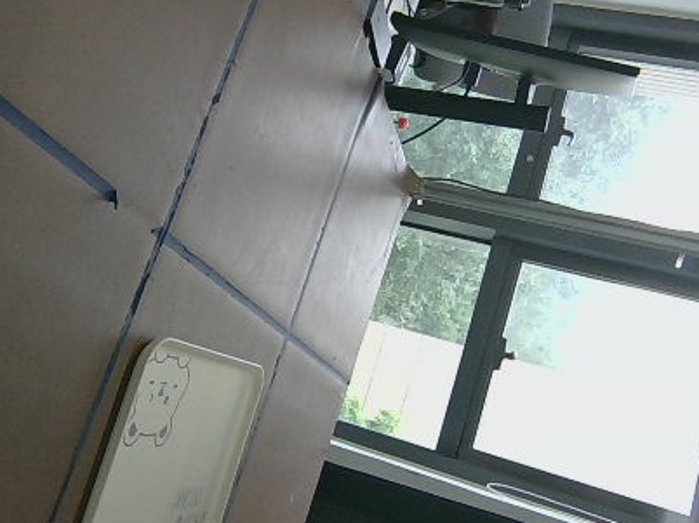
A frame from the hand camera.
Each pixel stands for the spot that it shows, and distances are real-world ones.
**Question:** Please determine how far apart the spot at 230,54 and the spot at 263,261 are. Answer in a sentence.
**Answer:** Measured in 3D, the distance from the spot at 230,54 to the spot at 263,261 is 26.9 centimeters.

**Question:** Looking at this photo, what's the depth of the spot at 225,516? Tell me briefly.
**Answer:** The camera depth at the spot at 225,516 is 100.2 centimeters.

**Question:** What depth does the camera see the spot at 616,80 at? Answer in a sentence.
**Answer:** From the lens, the spot at 616,80 is about 106.2 centimeters away.

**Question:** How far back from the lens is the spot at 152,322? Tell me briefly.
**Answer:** The depth of the spot at 152,322 is 71.4 centimeters.

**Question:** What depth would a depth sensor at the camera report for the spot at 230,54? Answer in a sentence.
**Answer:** Looking through the camera, the spot at 230,54 is about 73.5 centimeters away.

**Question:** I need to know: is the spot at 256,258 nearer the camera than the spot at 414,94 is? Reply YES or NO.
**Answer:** YES.

